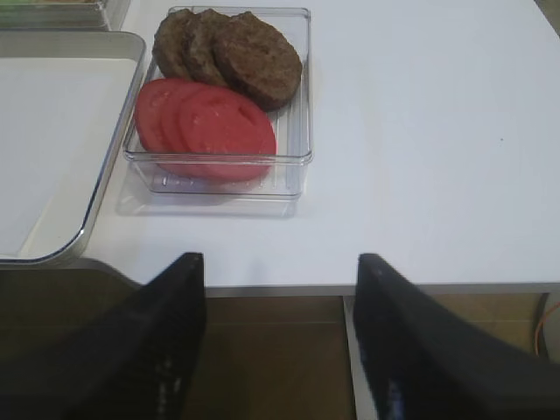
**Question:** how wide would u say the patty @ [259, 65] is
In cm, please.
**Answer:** I'd estimate 7.9 centimeters.

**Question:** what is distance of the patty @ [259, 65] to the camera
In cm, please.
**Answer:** Estimated at 35.4 centimeters.

